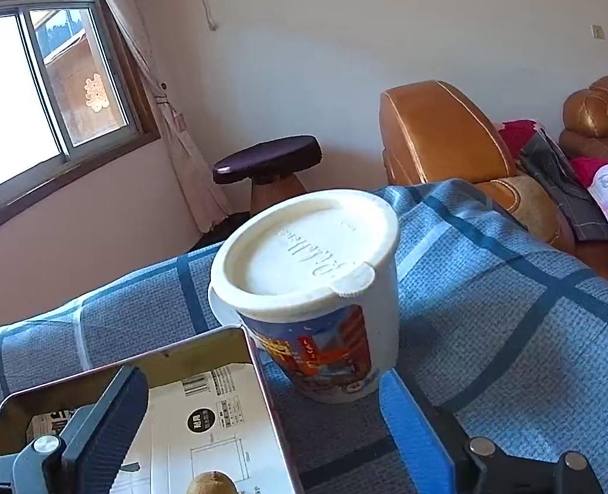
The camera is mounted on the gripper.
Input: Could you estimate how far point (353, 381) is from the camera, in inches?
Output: 7.3 in
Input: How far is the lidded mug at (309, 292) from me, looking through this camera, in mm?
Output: 146 mm
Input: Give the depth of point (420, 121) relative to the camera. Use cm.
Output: 99.9 cm
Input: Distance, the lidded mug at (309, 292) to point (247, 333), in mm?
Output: 76 mm
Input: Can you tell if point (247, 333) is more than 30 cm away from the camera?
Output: no
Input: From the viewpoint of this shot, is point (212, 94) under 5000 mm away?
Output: yes
